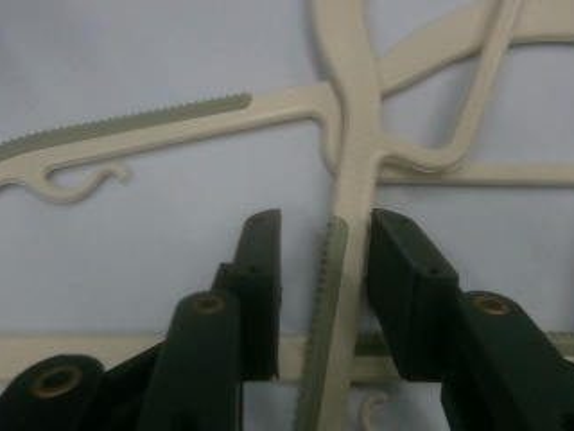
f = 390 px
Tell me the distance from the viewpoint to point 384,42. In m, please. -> Looks like 0.132 metres.
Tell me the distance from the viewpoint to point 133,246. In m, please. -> Looks like 0.114 metres.
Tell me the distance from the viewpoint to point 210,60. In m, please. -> Looks like 0.131 metres.
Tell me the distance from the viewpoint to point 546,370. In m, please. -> Looks like 0.053 metres.
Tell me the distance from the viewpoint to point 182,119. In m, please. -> Looks like 0.123 metres.
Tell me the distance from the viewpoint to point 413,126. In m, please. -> Looks like 0.123 metres.
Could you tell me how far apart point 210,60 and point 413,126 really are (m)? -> My estimate is 0.071 metres.
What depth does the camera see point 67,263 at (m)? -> About 0.112 metres from the camera.
